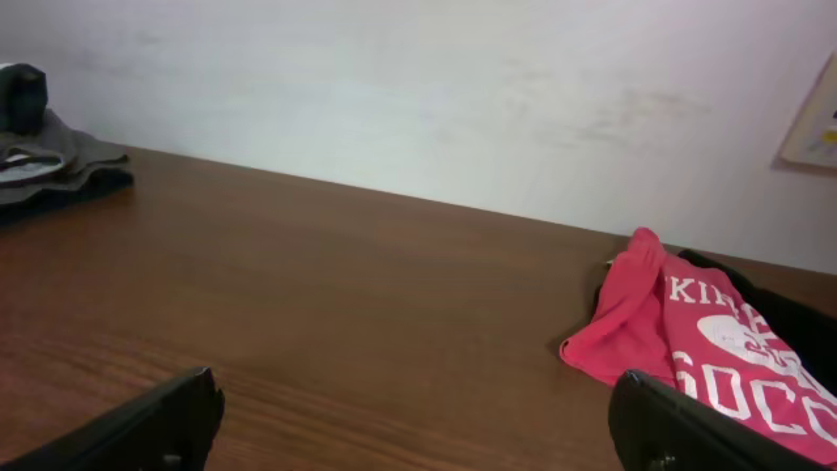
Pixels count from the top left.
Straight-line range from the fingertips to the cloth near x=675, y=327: 353 mm.
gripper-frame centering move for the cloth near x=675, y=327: Right 223 mm and down 153 mm.
